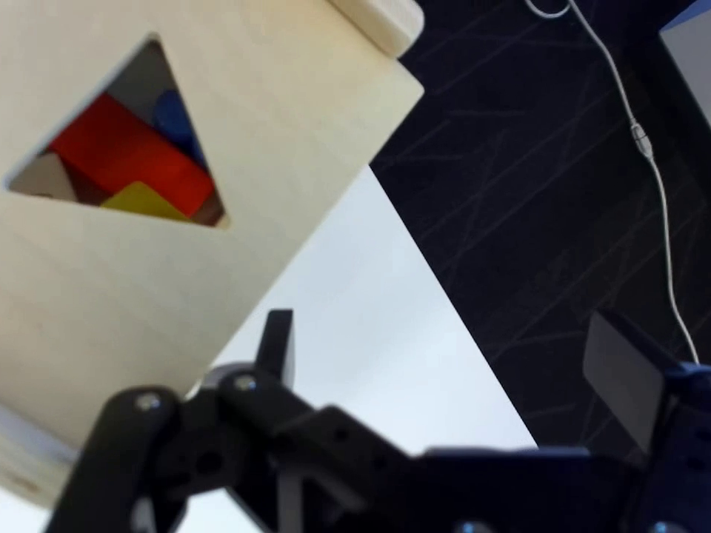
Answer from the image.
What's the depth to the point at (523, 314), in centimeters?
116.9 centimeters
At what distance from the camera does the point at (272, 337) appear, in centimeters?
13.7 centimeters
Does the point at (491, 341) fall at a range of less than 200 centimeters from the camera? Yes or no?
yes
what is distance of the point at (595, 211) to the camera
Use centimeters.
123.4 centimeters
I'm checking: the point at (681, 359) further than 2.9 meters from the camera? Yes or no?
no
